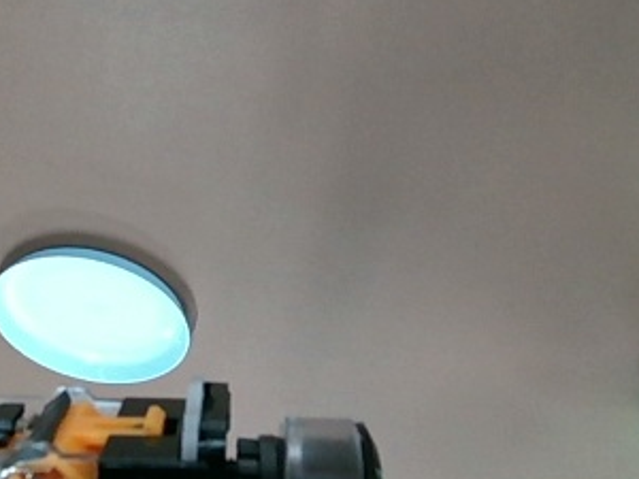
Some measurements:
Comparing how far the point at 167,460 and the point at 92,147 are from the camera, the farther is the point at 92,147.
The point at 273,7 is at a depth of 52.4 centimetres.
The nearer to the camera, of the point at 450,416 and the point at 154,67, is the point at 154,67.
